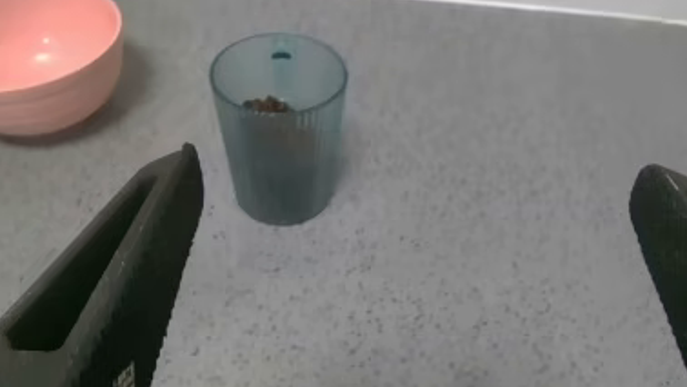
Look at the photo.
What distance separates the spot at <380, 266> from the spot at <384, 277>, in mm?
Looks like 9 mm.
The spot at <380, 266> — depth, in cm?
40.0 cm.
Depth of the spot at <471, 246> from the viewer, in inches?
16.4 in or so.
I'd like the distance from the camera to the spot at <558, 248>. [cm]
Maybe 41.8 cm.
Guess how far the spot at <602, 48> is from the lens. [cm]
60.3 cm from the camera.
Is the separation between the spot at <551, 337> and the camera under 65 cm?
yes
